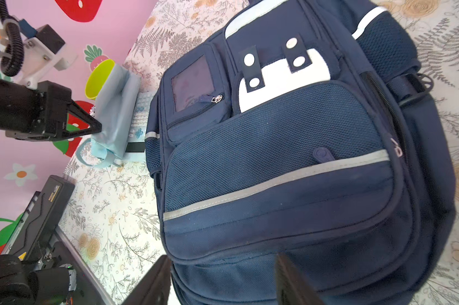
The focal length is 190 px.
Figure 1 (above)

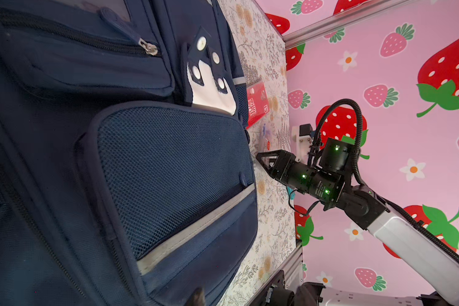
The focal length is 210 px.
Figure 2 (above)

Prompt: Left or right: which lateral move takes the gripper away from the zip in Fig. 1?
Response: left

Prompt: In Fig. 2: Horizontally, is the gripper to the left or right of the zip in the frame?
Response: right

